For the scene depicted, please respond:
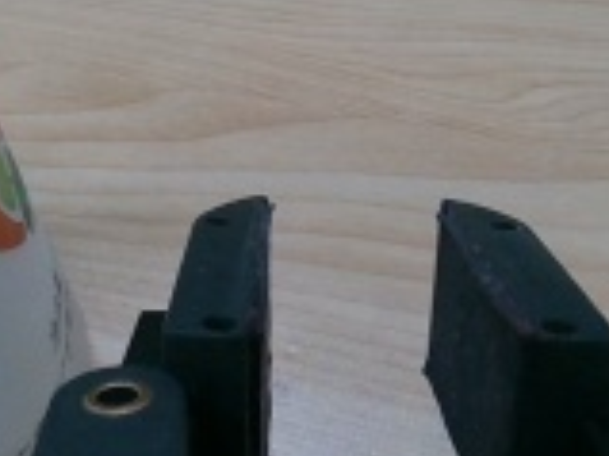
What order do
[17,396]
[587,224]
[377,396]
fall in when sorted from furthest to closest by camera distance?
[587,224], [377,396], [17,396]

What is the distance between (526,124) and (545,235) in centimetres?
4.0

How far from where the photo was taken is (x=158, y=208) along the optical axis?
0.20 m

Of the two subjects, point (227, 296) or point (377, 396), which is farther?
point (377, 396)

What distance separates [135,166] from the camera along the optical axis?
212mm

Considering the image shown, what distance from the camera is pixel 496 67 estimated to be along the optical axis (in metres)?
0.23

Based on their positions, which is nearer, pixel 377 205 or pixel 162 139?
pixel 377 205

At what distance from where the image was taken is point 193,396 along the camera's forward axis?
0.07 metres

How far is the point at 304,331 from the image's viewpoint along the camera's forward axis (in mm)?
169

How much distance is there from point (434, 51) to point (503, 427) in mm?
173

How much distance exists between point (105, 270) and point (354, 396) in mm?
65

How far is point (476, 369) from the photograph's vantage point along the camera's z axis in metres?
0.09

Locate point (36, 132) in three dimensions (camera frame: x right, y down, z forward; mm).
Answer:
(-73, -26, 226)

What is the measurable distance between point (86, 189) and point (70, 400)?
14.3 cm

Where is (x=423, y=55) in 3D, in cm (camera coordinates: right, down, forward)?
(3.3, -4.9, 23.7)

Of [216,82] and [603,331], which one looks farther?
[216,82]

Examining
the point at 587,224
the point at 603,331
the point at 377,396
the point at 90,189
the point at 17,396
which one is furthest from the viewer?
the point at 90,189

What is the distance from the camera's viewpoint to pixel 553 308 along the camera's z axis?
79mm

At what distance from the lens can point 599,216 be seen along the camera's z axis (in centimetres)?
18.5

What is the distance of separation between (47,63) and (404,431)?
165 millimetres

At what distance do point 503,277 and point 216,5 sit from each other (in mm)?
203

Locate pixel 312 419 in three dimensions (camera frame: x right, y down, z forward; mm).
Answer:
(1, 35, 153)

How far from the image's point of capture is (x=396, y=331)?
0.17 meters
